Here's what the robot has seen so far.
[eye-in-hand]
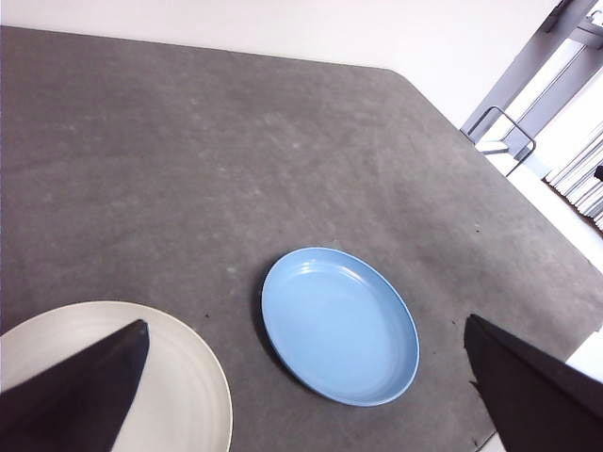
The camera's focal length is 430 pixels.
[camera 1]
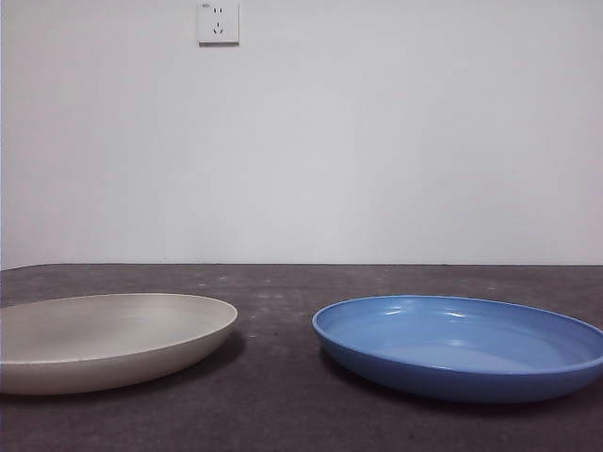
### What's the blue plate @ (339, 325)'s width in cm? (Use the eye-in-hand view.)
19.7 cm

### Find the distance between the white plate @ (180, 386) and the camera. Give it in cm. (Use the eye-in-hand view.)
38.5 cm

